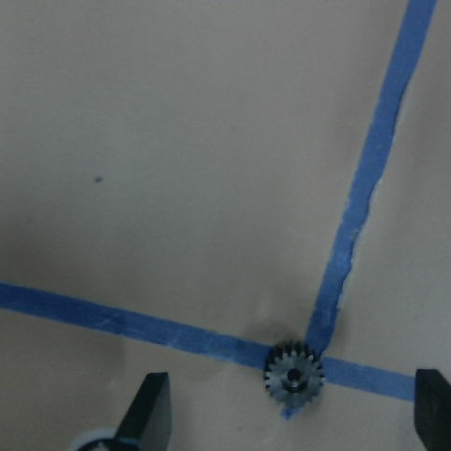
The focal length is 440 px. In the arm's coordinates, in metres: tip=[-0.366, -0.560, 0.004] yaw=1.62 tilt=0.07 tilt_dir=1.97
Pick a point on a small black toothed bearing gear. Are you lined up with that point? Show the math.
Small black toothed bearing gear: pixel (294, 378)
Spot straight below the gripper: (289, 381)
Error right in the image ≈ 0.002 m
Error up in the image ≈ 0.002 m
Image right, in the arm's axes = (cos(yaw), sin(yaw)) = (cos(1.62), sin(1.62)) = (-0.049, 0.999)
Image up, in the arm's axes = (-sin(yaw), cos(yaw)) = (-0.999, -0.049)
Move = error right · image right + error up · image up = 0.002 · (-0.049, 0.999) + 0.002 · (-0.999, -0.049) = (-0.002, 0.002) m
New position = tip + move = (-0.366, -0.560) + (-0.002, 0.002) = (-0.368, -0.558) m
Length of the move = √((-0.002)² + 0.002²) = 0.003 m
Lined up (within 0.02 m)? 0.003 < 0.02, so yes
